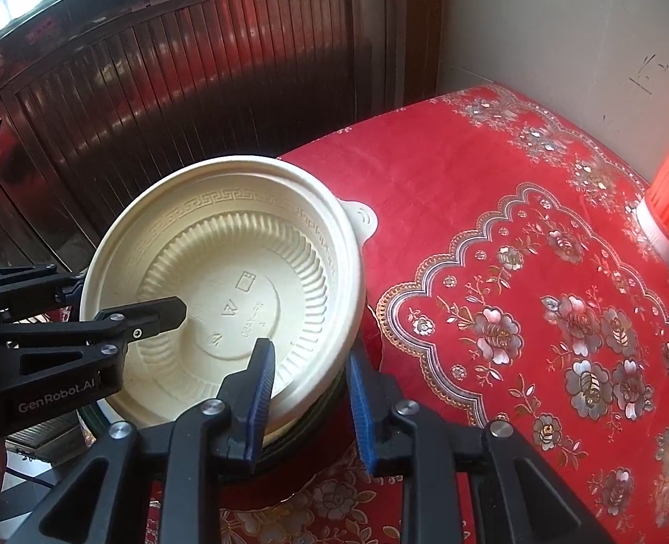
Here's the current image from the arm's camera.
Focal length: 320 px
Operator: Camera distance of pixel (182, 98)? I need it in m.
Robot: 0.408 m
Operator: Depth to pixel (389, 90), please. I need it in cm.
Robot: 65.9 cm
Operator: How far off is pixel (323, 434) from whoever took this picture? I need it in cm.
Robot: 18.1 cm
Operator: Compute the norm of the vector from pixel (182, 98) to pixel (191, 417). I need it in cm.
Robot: 50.7 cm
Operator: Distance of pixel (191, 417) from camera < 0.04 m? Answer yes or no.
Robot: no
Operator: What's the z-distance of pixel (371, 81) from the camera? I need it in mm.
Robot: 616 mm
